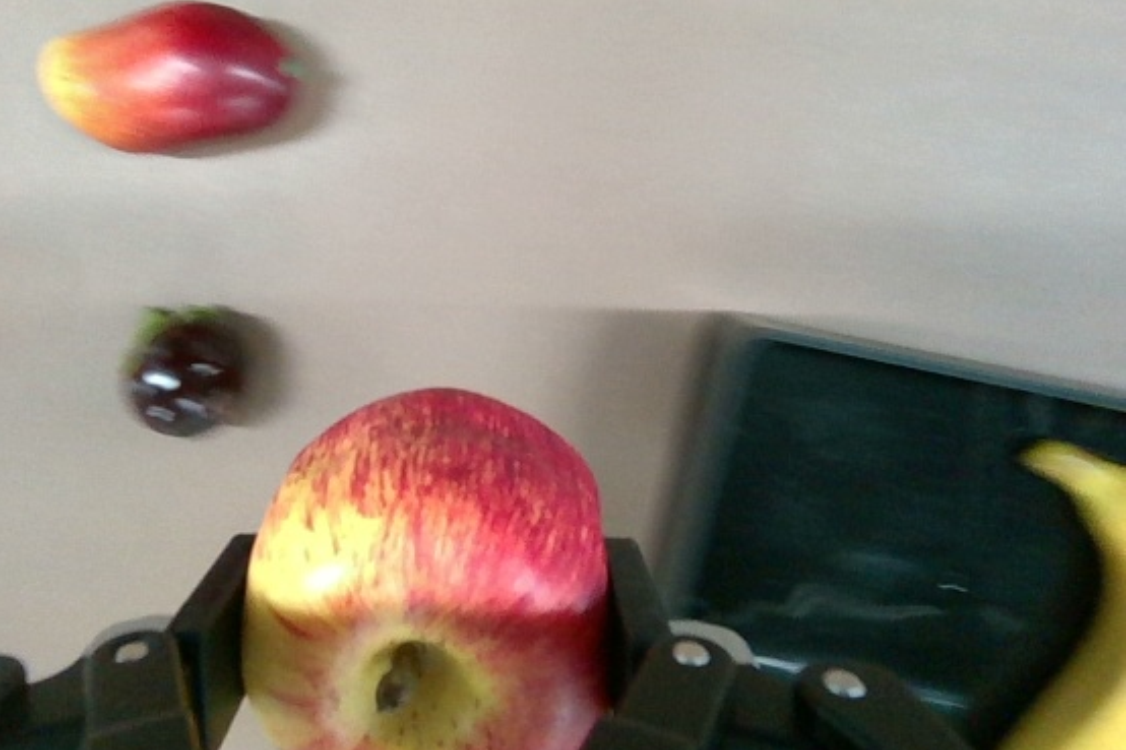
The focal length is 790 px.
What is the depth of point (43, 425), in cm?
43.8
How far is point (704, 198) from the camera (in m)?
0.383
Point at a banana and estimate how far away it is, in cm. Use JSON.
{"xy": [1070, 736], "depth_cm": 37.1}
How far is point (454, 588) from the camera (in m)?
0.120
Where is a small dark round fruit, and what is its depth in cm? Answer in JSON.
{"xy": [183, 383], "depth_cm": 37.1}
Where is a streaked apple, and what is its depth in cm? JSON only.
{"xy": [427, 584], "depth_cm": 11.9}
